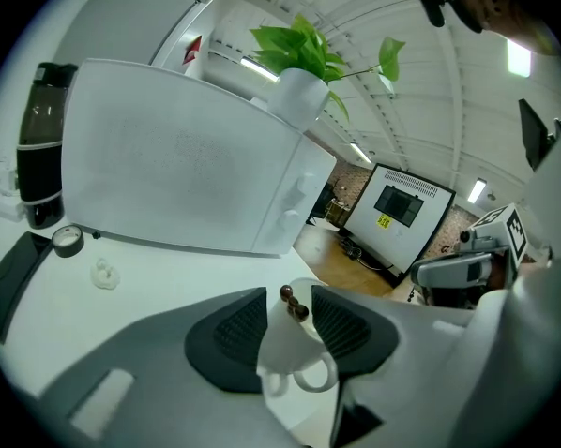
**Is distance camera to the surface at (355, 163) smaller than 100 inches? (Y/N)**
N

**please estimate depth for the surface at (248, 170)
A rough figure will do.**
8 inches

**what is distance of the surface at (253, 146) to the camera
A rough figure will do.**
7 inches

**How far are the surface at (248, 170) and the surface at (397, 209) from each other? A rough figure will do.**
27 inches

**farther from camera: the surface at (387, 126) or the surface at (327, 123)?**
The surface at (327, 123)

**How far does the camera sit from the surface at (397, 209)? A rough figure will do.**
21 inches

